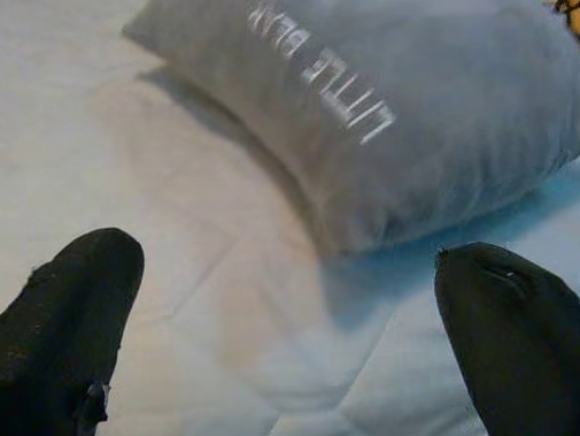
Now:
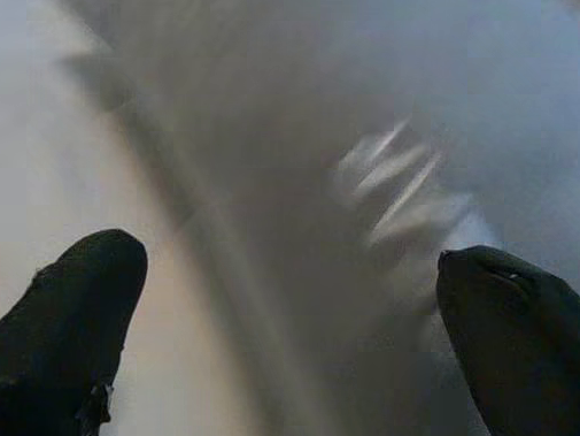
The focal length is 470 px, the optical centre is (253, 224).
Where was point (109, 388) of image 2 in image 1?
on the gripper
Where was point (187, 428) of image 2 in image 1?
[170, 233]
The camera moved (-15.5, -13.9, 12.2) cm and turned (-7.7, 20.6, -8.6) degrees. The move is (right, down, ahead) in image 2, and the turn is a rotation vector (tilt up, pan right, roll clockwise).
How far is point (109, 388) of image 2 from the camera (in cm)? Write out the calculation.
In image 1: it moves with the camera, so can't triangulate
Depth by eye ≈ 8.2 cm
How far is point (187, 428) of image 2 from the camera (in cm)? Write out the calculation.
In image 1: (170, 233)
Lens distortion: small
Without the rotation = (170, 233) rotated by (7.7, -20.6, 8.6) degrees = (-22, 137)
Parallax in y = 137 - 428 = -291 px
Pixels from centre = 137 - 224 = -87 px
Depth = (focal length · move down - pixels from centre · move ahead) / parallax = (470 · (-13.9) - (-87) · 12.2) / (-291) = (-6533 - (-1061.4)) / (-291) = -5471.6 / (-291) = 18.8 cm
